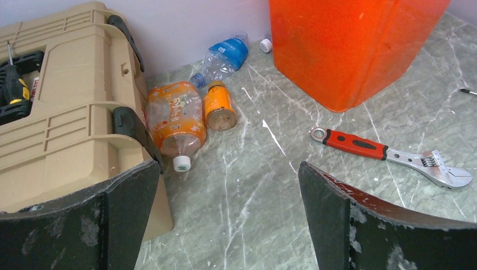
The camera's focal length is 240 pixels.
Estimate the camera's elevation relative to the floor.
40.5 cm
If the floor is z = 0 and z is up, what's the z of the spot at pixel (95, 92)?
21.6 cm
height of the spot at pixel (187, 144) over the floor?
4.5 cm
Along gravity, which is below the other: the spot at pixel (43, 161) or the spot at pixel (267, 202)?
The spot at pixel (267, 202)
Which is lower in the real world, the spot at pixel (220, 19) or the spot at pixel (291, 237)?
The spot at pixel (291, 237)
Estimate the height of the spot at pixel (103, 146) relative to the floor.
21.1 cm
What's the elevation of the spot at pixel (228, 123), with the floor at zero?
1.6 cm
